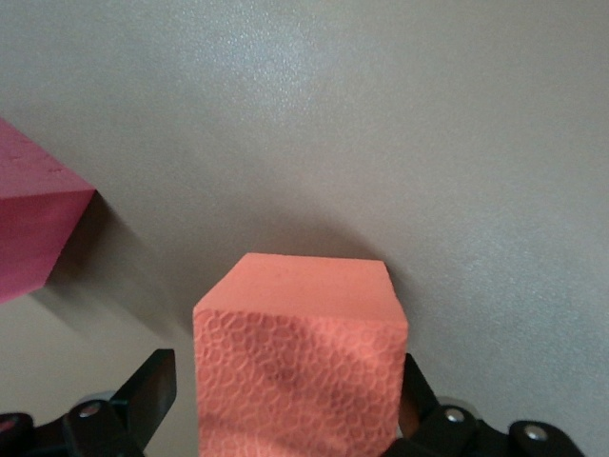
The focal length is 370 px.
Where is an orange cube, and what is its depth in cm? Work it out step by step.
Pixel: (300, 357)
Edge pixels: (195, 355), (404, 355)
Size in pixels = 404 - 195 = 209 px
Actual size ~ 6.0 cm
Depth = focal length * actual size / size in pixels = 370 * 6.0 / 209 = 10.6 cm
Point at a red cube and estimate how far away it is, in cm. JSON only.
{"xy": [33, 225], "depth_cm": 14.5}
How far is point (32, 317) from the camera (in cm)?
18.3
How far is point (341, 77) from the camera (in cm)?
14.6
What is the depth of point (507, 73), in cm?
13.9
